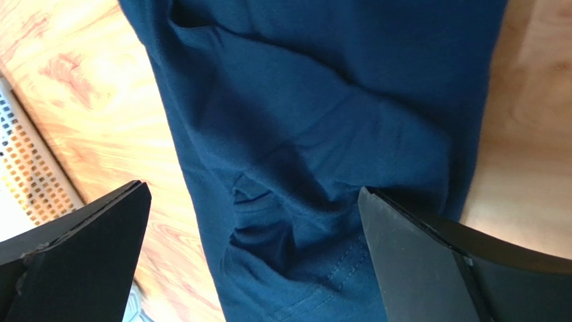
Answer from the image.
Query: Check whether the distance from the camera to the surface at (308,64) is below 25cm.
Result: Yes
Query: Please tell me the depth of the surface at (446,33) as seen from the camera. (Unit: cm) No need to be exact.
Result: 10
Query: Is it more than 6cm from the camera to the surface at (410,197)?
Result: Yes
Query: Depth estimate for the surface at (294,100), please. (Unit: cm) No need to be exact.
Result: 13
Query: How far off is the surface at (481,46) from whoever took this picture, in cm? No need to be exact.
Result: 10
